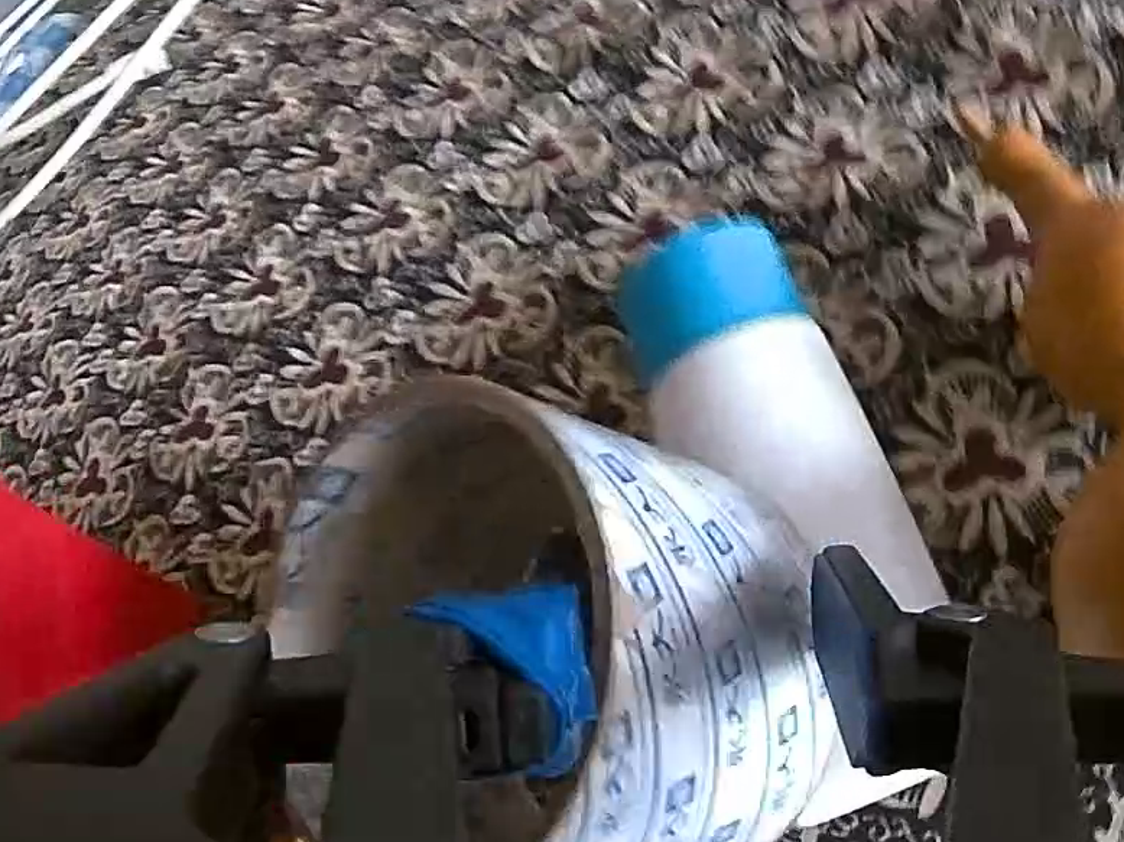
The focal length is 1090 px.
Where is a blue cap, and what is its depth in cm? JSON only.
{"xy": [717, 273], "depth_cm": 22.4}
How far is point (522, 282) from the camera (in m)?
0.274
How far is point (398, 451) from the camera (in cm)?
17.1
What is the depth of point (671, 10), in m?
0.310
